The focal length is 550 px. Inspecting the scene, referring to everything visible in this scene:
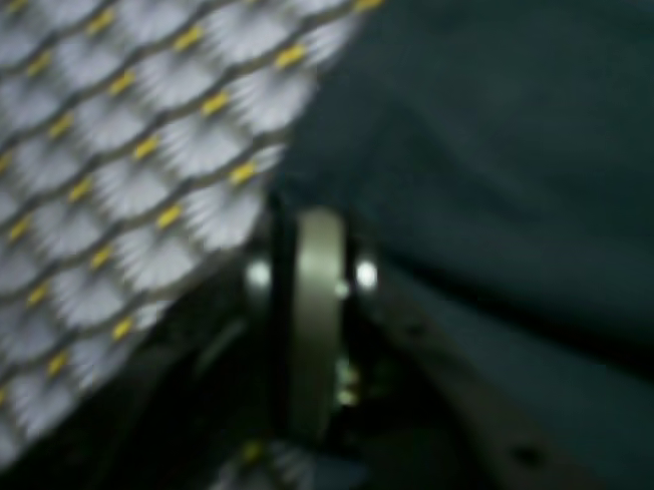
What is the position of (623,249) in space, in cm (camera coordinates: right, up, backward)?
(7.3, -0.1, -13.9)

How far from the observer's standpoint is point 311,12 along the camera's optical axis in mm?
181

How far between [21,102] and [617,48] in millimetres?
200

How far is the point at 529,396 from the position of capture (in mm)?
141

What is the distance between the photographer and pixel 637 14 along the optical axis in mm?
155

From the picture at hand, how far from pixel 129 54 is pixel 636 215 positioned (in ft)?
0.555

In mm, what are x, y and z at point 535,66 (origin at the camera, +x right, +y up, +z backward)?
(58, 50, -160)

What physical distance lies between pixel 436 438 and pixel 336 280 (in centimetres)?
3.7

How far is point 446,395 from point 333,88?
12.3 cm

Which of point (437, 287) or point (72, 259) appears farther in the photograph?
point (72, 259)

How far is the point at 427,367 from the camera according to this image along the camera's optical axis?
7.9 cm

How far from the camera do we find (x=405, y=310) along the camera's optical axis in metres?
0.096

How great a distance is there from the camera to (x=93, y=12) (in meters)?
0.203

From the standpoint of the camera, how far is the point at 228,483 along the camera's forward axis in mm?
159

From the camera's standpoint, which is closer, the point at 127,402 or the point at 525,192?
the point at 127,402

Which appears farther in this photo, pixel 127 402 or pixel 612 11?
pixel 612 11

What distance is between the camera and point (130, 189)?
18.7cm
